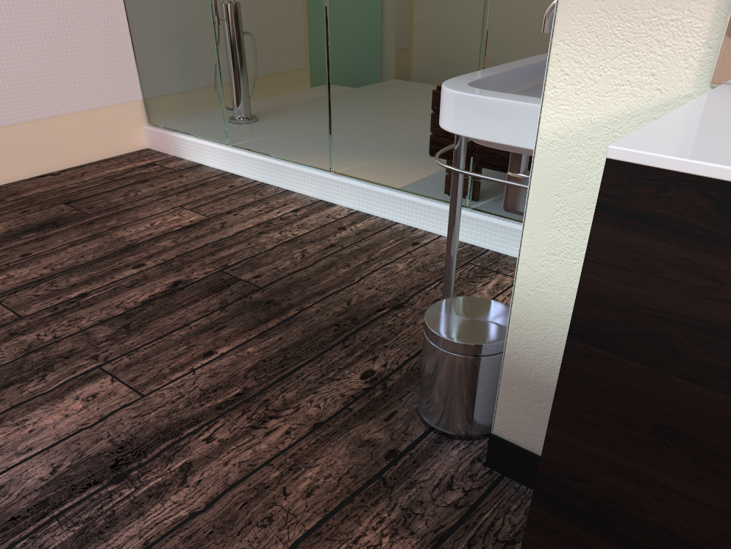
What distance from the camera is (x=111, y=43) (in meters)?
3.33

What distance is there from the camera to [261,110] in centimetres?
299

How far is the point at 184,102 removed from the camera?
3326 millimetres

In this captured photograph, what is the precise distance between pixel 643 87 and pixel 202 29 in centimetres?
255

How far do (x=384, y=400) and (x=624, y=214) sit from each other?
3.68 feet

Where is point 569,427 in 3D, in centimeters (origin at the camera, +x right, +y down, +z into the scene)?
(24, 18, 76)

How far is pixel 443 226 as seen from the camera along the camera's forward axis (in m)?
2.54

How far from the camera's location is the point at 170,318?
2008 millimetres

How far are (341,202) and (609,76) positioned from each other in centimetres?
196

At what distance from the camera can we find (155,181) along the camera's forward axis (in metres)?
3.16

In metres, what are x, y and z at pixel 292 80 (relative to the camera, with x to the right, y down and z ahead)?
(-0.31, -0.82, 2.79)

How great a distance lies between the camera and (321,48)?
8.62 feet

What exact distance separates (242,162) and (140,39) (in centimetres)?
86

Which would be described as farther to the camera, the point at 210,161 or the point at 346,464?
the point at 210,161

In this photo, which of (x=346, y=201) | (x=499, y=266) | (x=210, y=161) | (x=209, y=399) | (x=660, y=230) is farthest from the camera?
(x=210, y=161)

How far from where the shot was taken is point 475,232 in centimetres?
246

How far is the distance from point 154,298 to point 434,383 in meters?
1.08

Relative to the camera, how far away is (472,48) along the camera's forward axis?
2.21 m

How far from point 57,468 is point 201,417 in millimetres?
331

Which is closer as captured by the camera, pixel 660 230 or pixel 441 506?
pixel 660 230

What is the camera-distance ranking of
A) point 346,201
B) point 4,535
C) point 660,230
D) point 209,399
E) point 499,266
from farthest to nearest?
point 346,201
point 499,266
point 209,399
point 4,535
point 660,230

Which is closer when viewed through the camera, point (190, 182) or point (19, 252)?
point (19, 252)

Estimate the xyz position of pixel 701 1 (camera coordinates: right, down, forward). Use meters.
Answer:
(0.42, -0.34, 0.83)
